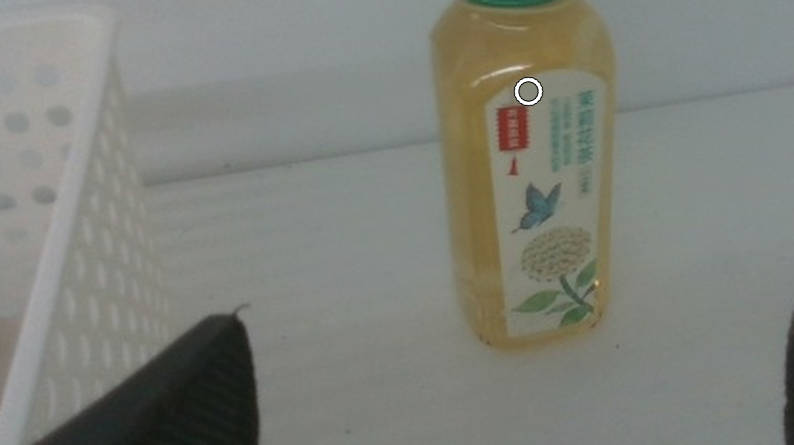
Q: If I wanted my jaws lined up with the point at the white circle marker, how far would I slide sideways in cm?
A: 0.9 cm to the right
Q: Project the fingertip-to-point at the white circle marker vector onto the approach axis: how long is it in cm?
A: approximately 17.4 cm
